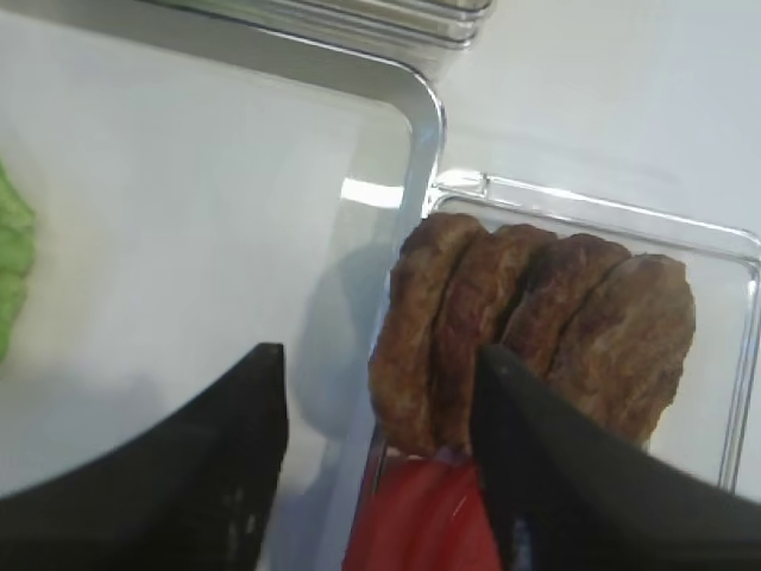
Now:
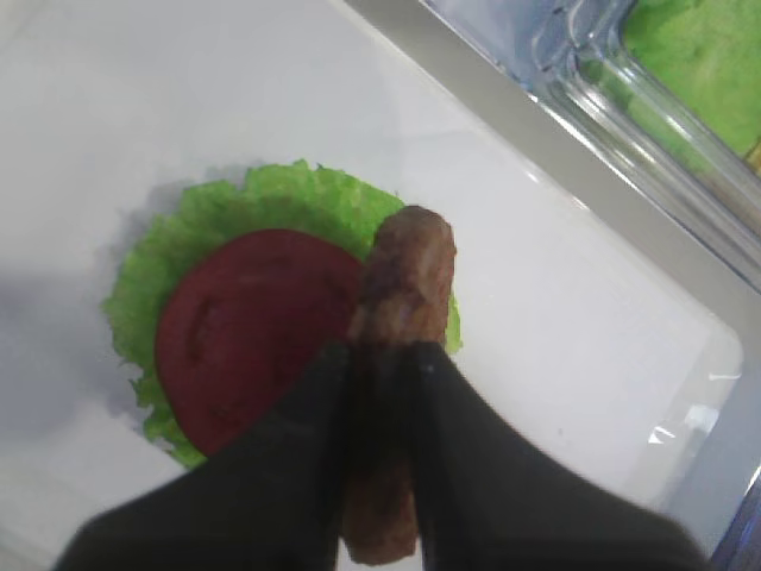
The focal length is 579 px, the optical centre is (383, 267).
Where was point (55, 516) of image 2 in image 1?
out of view
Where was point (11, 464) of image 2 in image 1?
out of view
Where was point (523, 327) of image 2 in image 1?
[147, 178]
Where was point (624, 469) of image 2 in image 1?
[313, 273]
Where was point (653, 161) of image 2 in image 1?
out of view
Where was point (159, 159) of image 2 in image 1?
out of view
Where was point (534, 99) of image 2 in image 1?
out of view
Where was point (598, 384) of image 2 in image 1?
[252, 203]
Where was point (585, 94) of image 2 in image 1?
out of view
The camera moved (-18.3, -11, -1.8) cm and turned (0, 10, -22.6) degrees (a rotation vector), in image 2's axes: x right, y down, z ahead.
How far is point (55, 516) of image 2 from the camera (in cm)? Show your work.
In image 1: out of view, so can't triangulate
Depth by eye ≈ 20.1 cm
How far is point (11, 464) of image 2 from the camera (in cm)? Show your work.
In image 1: out of view, so can't triangulate
Depth by eye ≈ 19.7 cm
